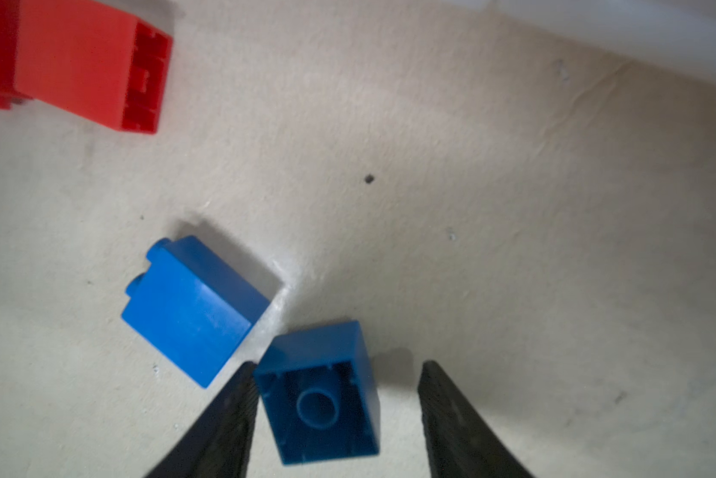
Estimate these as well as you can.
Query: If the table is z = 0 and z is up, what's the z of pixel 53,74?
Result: roughly 1.5 centimetres
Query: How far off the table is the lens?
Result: roughly 9.7 centimetres
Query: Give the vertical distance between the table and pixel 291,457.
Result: roughly 2.3 centimetres
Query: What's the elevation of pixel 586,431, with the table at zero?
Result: roughly 0.0 centimetres
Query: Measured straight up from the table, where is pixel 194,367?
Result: roughly 1.5 centimetres
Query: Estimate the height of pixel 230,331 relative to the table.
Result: roughly 1.5 centimetres
